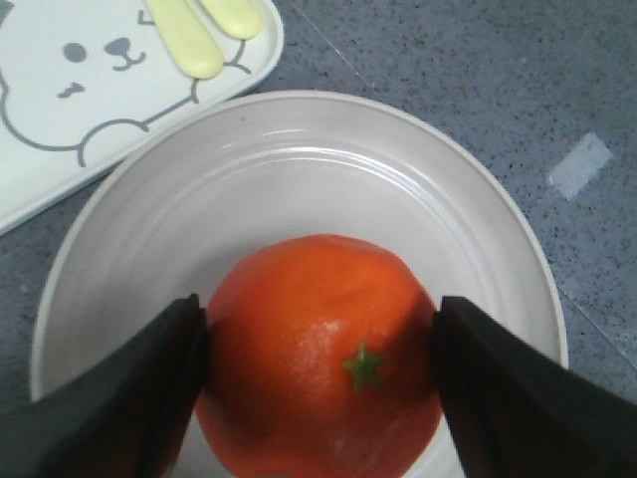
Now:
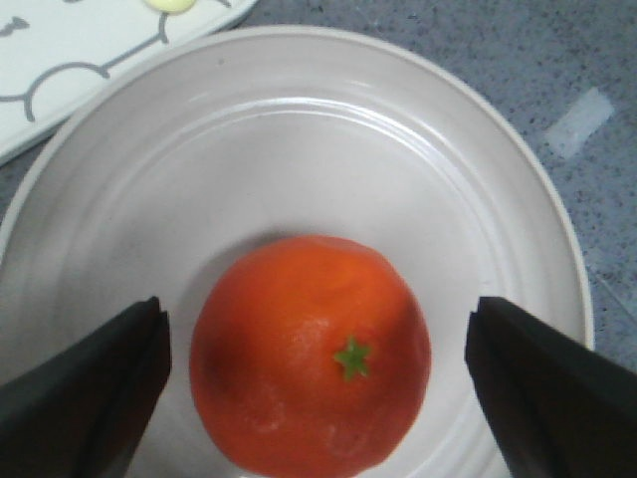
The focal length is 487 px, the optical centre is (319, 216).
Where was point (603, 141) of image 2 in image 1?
[576, 184]
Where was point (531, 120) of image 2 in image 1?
[510, 166]
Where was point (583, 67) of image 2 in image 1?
[555, 120]
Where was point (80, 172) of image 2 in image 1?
[125, 208]
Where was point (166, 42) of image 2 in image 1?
[197, 102]
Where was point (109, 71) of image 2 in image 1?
[149, 125]
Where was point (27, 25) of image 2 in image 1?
[83, 89]
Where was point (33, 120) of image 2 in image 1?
[84, 166]
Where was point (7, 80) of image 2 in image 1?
[64, 133]
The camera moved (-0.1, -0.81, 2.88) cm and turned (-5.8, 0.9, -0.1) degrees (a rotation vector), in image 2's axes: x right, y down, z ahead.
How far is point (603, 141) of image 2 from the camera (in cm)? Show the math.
In image 1: (576, 184)
Lens distortion: small
Without the rotation = (576, 184) rotated by (5.8, -0.9, 0.1) degrees = (569, 135)
Parallax in x = 569 - 603 = -34 px
Pixels from centre = 569 - 319 = 250 px
Depth = (focal length * move right - pixels from centre * move ahead) / parallax = (487 * (-0.1) - 250 * 2.88) / (-34) = (-48.7 - 720) / (-34) = -768.7 / (-34) = 22.6 cm
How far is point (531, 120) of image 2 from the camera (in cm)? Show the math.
In image 1: (510, 166)
Lens distortion: small
Without the rotation = (510, 166) rotated by (5.8, -0.9, 0.1) degrees = (504, 116)
Parallax in x = 504 - 531 = -27 px
Pixels from centre = 504 - 319 = 185 px
Depth = (focal length * move right - pixels from centre * move ahead) / parallax = (487 * (-0.1) - 185 * 2.88) / (-27) = (-48.7 - 532.8) / (-27) = -581.5 / (-27) = 21.5 cm
